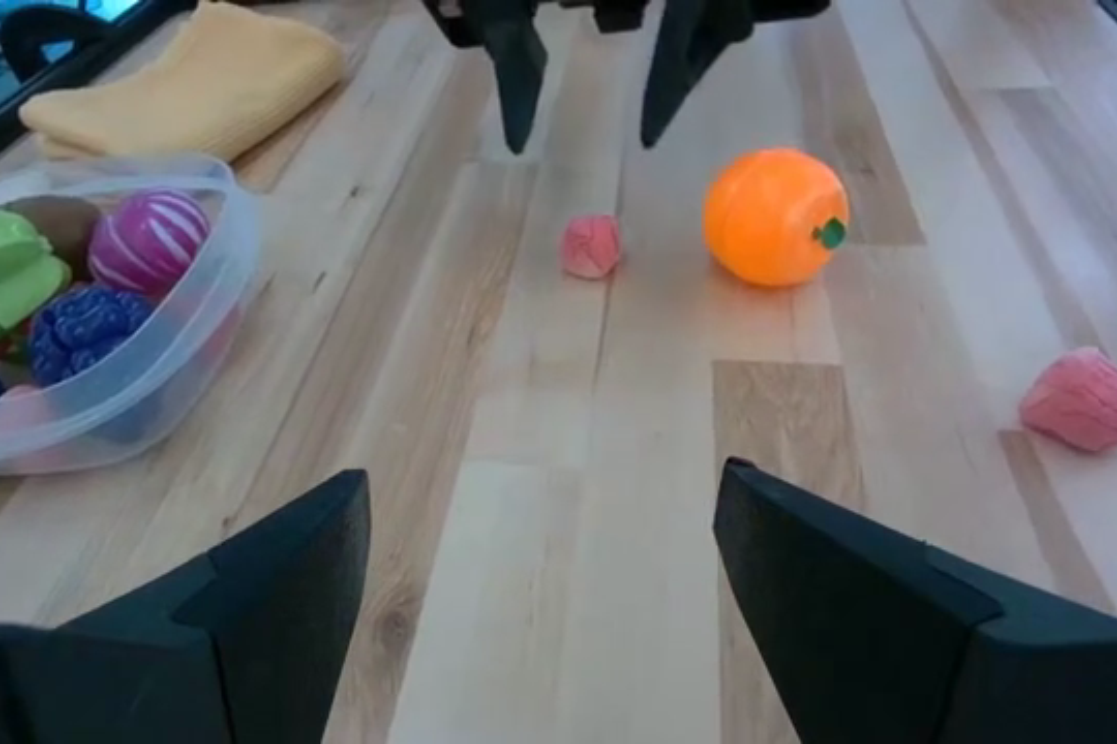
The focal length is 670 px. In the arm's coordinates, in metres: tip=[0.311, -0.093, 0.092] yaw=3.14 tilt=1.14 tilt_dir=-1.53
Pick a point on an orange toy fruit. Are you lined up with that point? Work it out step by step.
Orange toy fruit: pixel (774, 207)
Spot straight below the gripper: (547, 724)
Offset right in the image ≈ 0.101 m
Offset up in the image ≈ 0.166 m
Image right, in the arm's axes = (cos(yaw), sin(yaw)) = (cos(3.14), sin(3.14)) = (-1.000, 0.002)
Image up, in the arm's axes = (-sin(yaw), cos(yaw)) = (-0.002, -1.000)
Move = offset right × image right + offset up × image up = 0.101 × (-1.000, 0.002) + 0.166 × (-0.002, -1.000) = (-0.101, -0.166) m
Target = tip + move = (0.311, -0.093) + (-0.101, -0.166) = (0.210, -0.259) m
Length of the move = √((-0.101)² + (-0.166)²) = 0.194 m
Lined up (within 0.02 m)? 0.194 ≥ 0.02, so no
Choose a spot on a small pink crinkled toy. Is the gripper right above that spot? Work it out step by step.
Small pink crinkled toy: pixel (1078, 399)
Spot straight below the gripper: (547, 724)
Offset right in the image ≈ 0.173 m
Offset up in the image ≈ 0.079 m
Image right, in the arm's axes = (cos(yaw), sin(yaw)) = (cos(3.14), sin(3.14)) = (-1.000, 0.002)
Image up, in the arm's axes = (-sin(yaw), cos(yaw)) = (-0.002, -1.000)
Move = offset right × image right + offset up × image up = 0.173 × (-1.000, 0.002) + 0.079 × (-0.002, -1.000) = (-0.173, -0.079) m
Target = tip + move = (0.311, -0.093) + (-0.173, -0.079) = (0.138, -0.172) m
Length of the move = √((-0.173)² + (-0.079)²) = 0.190 m
Lined up (within 0.02 m)? 0.190 ≥ 0.02, so no
